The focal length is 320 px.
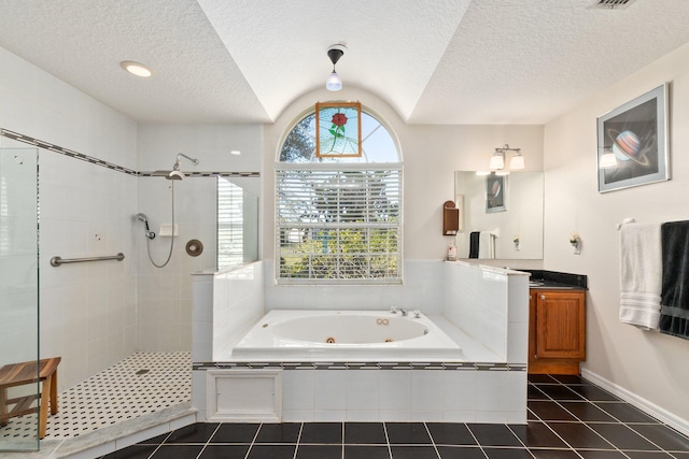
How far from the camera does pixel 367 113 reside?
3.39 metres

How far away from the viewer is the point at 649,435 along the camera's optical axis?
1.96m

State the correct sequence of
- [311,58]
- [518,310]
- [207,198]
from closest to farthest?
[518,310] < [311,58] < [207,198]

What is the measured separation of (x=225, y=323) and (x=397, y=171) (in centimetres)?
215

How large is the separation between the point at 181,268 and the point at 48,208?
1.15 metres

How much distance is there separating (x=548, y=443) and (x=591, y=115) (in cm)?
258

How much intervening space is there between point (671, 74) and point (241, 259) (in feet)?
11.0

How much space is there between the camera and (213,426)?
2.06m

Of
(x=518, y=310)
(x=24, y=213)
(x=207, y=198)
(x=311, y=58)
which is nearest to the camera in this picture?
(x=24, y=213)

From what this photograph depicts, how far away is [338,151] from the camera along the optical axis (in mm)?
3307

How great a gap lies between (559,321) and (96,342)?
3.97m

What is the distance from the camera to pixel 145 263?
3143 mm

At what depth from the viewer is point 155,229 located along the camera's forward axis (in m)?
3.15

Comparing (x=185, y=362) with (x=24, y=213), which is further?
(x=185, y=362)

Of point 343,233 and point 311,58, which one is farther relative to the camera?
point 343,233

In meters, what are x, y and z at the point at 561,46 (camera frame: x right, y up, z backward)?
(1.36, 1.14, -1.99)

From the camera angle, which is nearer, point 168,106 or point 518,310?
point 518,310

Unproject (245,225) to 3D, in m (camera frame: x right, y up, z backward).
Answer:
(-0.88, 0.04, -2.83)

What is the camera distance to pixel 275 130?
10.7ft

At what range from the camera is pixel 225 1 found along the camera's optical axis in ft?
5.70

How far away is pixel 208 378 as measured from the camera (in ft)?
6.97

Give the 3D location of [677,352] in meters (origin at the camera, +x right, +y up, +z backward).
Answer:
(2.13, -0.79, -2.03)

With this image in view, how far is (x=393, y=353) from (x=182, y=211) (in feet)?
7.94
